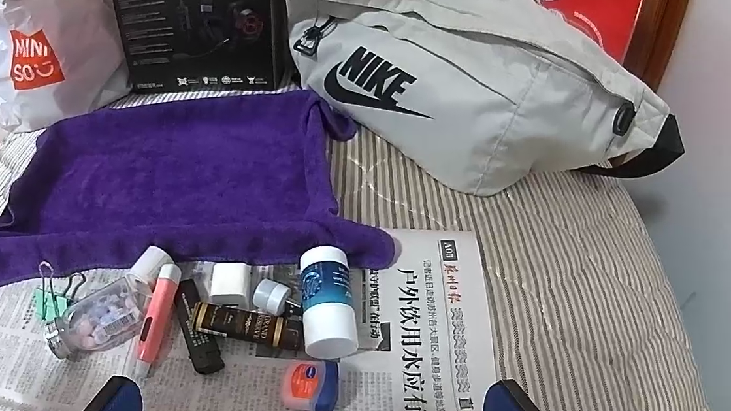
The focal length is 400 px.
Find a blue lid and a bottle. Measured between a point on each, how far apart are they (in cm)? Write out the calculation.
Blue lid: at (328, 391), depth ~ 24.1 cm
Bottle: at (328, 315), depth ~ 26.2 cm
Offset across the image ~ 4.6 cm
Depth offset = 26.2 - 24.1 = 2.1 cm
Straight-line distance = sqrt(offset across the image**2 + depth offset**2) = sqrt(4.6**2 + 2.1**2) = 5.1 cm
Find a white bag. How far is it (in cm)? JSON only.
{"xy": [448, 61], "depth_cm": 31.3}
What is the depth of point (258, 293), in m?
0.286
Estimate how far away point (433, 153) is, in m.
0.369
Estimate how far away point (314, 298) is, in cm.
27.0
